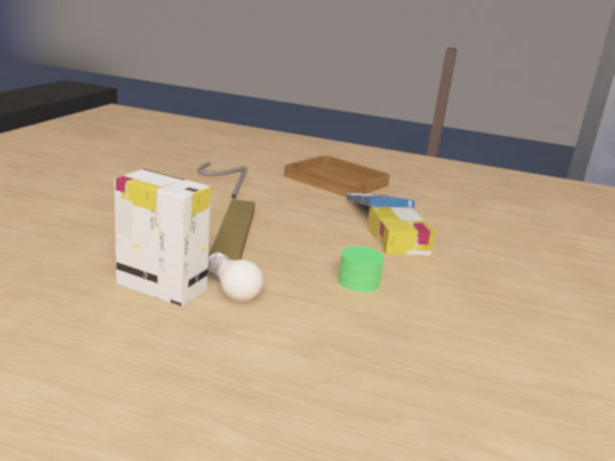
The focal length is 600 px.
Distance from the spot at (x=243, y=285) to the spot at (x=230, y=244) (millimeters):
88 mm
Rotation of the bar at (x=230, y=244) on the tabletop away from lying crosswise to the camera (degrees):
89°
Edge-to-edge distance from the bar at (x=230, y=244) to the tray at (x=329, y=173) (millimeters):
122 mm
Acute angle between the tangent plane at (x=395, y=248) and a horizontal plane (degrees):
90°
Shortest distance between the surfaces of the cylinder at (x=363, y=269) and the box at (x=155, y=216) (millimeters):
108 mm
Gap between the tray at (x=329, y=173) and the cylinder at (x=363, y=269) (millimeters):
197 mm
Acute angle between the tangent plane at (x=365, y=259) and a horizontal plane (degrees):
2°
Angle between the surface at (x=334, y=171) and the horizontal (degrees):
2°
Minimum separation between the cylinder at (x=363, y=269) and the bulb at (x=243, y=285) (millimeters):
71 mm
